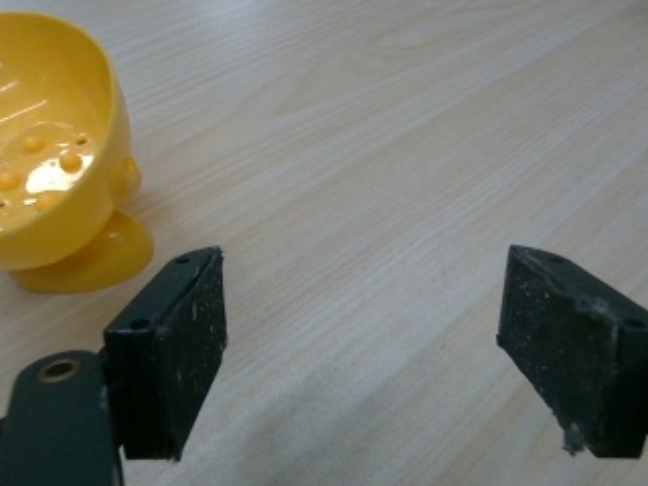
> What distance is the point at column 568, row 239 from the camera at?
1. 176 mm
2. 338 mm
1.
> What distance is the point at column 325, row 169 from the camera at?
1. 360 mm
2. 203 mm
2.
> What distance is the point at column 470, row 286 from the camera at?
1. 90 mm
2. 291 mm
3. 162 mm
3.
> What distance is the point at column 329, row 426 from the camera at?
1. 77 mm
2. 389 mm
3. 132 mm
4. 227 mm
3.
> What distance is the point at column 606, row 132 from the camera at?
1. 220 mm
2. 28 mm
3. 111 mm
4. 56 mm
1.
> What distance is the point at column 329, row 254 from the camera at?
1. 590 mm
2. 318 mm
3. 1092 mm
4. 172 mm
4.
